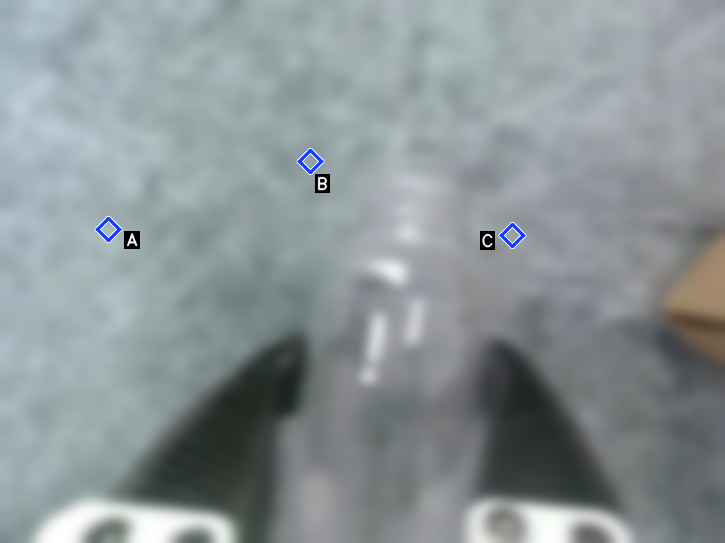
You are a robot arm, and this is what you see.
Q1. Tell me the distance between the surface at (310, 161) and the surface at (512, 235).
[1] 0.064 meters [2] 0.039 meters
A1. [1] 0.064 meters

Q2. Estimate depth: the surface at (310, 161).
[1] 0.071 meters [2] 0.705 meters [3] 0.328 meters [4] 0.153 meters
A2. [4] 0.153 meters

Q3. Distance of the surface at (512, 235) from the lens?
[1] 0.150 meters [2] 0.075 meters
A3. [1] 0.150 meters

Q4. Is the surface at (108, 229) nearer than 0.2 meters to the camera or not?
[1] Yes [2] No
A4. [1] Yes

